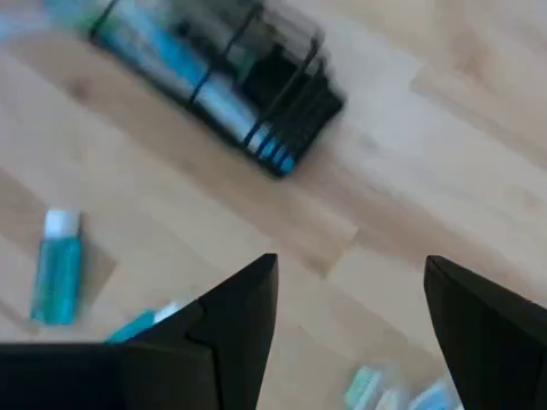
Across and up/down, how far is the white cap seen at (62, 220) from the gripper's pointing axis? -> left: 21.3 centimeters and down: 5.6 centimeters
